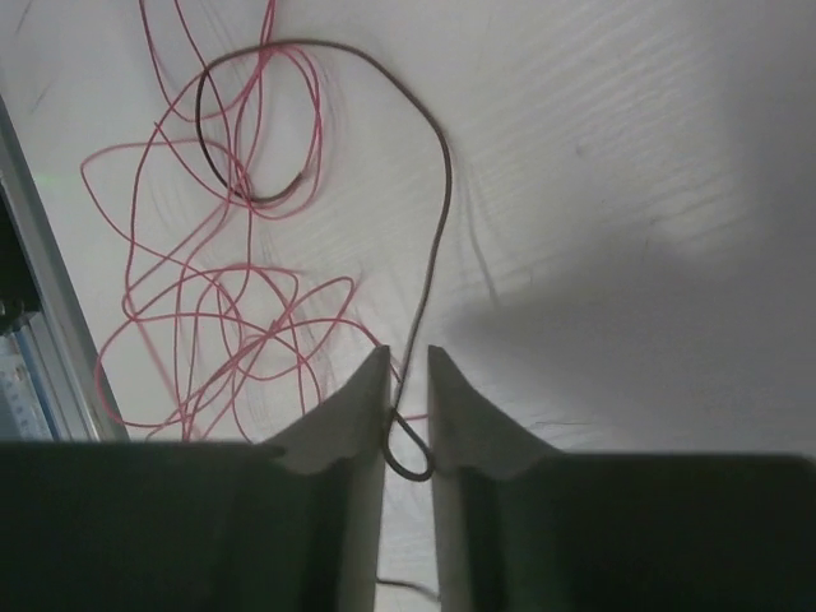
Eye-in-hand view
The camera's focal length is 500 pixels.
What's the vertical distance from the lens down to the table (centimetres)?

approx. 14.1 cm

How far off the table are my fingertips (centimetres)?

approx. 2.1 cm

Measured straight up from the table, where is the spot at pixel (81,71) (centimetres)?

approx. 0.0 cm

